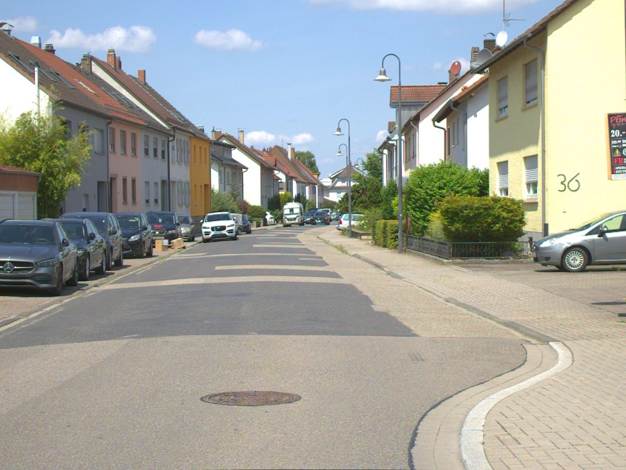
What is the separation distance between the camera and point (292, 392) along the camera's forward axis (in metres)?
11.6

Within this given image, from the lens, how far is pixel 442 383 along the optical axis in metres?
12.0

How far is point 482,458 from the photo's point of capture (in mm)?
8538

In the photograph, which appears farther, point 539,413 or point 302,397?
point 302,397

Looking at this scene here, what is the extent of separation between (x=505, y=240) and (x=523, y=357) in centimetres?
2416

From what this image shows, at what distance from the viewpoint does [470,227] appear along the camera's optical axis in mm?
37884

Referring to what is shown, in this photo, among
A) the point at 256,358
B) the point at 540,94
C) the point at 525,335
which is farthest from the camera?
the point at 540,94

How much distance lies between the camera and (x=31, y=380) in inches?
511

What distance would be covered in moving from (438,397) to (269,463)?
312cm

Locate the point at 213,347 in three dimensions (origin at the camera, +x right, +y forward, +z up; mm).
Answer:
(-1117, 15054, -1253)

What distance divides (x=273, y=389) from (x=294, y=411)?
136 centimetres

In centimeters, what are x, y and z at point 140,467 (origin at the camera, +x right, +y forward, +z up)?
(-106, 822, -142)

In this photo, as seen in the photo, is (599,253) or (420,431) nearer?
(420,431)

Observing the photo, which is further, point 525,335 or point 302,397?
point 525,335

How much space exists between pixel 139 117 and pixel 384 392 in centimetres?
6556

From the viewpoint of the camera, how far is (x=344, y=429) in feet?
31.6

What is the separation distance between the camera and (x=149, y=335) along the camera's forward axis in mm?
16689

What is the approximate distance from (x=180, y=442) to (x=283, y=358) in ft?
16.7

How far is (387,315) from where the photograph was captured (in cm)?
1946

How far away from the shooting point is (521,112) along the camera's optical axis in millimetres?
43856

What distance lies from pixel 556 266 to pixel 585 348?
17531mm

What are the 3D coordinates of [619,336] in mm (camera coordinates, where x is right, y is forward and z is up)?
(3696, 16194, -1211)

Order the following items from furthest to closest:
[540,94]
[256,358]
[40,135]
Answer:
[40,135] > [540,94] > [256,358]
